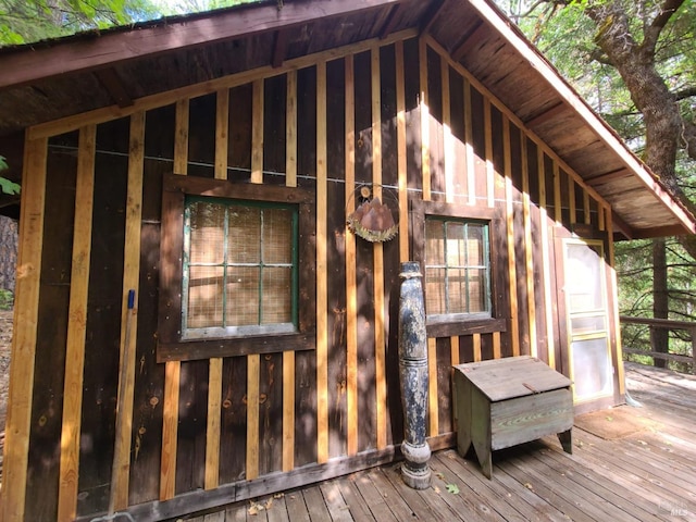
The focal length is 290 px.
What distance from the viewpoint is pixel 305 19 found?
71.7 inches

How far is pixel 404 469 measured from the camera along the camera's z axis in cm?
227

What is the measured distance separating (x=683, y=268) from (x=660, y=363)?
8.54 feet

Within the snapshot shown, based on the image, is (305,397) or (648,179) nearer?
(305,397)

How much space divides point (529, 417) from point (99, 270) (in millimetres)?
3316

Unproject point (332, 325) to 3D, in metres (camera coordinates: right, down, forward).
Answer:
(-0.13, 0.52, 2.34)

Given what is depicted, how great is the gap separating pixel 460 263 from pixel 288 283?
173 cm

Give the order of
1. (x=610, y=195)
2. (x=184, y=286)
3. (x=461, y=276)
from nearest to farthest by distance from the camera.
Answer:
(x=184, y=286), (x=461, y=276), (x=610, y=195)

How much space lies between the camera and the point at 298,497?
2064 mm

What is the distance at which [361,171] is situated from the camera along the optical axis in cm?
254

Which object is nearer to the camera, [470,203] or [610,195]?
[470,203]

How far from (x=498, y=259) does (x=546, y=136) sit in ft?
5.14

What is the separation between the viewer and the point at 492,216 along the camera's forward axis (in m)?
3.02

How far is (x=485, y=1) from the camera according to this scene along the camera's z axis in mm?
2340

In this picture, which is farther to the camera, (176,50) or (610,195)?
(610,195)

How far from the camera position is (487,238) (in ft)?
9.95

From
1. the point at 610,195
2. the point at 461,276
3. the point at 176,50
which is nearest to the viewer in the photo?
the point at 176,50

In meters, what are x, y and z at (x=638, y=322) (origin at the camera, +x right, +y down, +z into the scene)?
(4.94, 1.04, 4.99)

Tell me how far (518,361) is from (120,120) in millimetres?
3789

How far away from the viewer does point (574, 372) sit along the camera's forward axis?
11.1 ft

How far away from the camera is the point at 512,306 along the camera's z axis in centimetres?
306

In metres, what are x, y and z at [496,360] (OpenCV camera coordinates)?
(1.44, 0.97, 2.86)

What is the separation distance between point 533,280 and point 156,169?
365 cm
